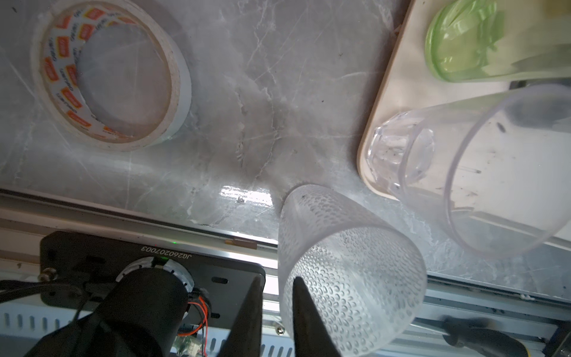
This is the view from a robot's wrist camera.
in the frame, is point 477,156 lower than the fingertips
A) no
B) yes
A) no
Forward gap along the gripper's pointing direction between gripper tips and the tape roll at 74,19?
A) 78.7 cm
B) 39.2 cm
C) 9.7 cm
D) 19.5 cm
C) 9.7 cm
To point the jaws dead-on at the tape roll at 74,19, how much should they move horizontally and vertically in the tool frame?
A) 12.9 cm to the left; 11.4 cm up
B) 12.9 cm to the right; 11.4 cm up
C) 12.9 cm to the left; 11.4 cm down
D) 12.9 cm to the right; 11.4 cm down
A) 12.9 cm to the left; 11.4 cm up
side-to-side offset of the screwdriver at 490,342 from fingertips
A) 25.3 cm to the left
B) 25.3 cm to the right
B) 25.3 cm to the right
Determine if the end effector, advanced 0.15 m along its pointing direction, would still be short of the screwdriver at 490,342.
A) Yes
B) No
B) No
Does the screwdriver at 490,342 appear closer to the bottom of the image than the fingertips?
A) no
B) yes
B) yes
